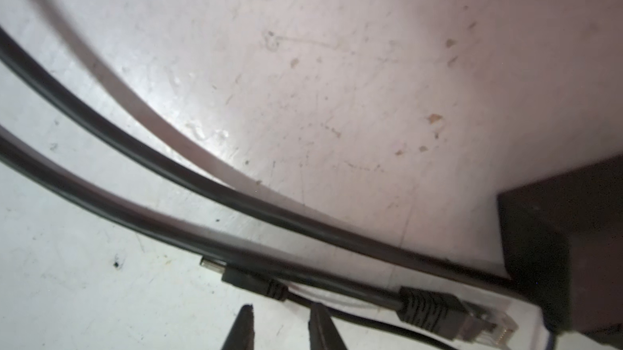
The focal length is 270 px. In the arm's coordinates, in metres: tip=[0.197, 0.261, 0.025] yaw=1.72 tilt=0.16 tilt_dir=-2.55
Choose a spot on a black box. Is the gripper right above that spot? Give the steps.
Black box: pixel (592, 243)
Going straight down, the gripper lands at: (277, 293)
Gap right in the picture: about 0.084 m
Gap up in the picture: about 0.038 m
Picture right, in the arm's axes = (cos(yaw), sin(yaw)) = (cos(1.72), sin(1.72)) = (-0.149, 0.989)
Picture up, in the arm's axes = (-sin(yaw), cos(yaw)) = (-0.989, -0.149)
Move = gap right * picture right + gap up * picture up = 0.084 * (-0.149, 0.989) + 0.038 * (-0.989, -0.149) = (-0.050, 0.077) m
New position = tip + move = (0.197, 0.261) + (-0.050, 0.077) = (0.147, 0.338) m
Length of the move = sqrt((-0.050)^2 + 0.077^2) = 0.092 m
Lined up (within 0.02 m)? 0.092 >= 0.02, so no
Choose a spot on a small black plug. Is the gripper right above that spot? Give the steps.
Small black plug: pixel (242, 279)
Going straight down, the gripper lands at: (277, 293)
Gap right in the picture: about -0.014 m
Gap up in the picture: about 0.006 m
Picture right, in the arm's axes = (cos(yaw), sin(yaw)) = (cos(1.72), sin(1.72)) = (-0.149, 0.989)
Picture up, in the arm's axes = (-sin(yaw), cos(yaw)) = (-0.989, -0.149)
Move = gap right * picture right + gap up * picture up = -0.014 * (-0.149, 0.989) + 0.006 * (-0.989, -0.149) = (-0.004, -0.015) m
New position = tip + move = (0.197, 0.261) + (-0.004, -0.015) = (0.193, 0.246) m
Length of the move = sqrt((-0.004)^2 + (-0.015)^2) = 0.016 m
Lined up (within 0.02 m)? 0.016 < 0.02, so yes
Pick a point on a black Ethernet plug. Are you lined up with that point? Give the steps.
Black Ethernet plug: pixel (431, 310)
Going straight down, the gripper lands at: (277, 293)
Gap right in the picture: about 0.057 m
Gap up in the picture: about 0.000 m
Picture right, in the arm's axes = (cos(yaw), sin(yaw)) = (cos(1.72), sin(1.72)) = (-0.149, 0.989)
Picture up, in the arm's axes = (-sin(yaw), cos(yaw)) = (-0.989, -0.149)
Move = gap right * picture right + gap up * picture up = 0.057 * (-0.149, 0.989) + 0.000 * (-0.989, -0.149) = (-0.008, 0.056) m
New position = tip + move = (0.197, 0.261) + (-0.008, 0.056) = (0.189, 0.317) m
Length of the move = sqrt((-0.008)^2 + 0.056^2) = 0.057 m
Lined up (within 0.02 m)? 0.057 >= 0.02, so no
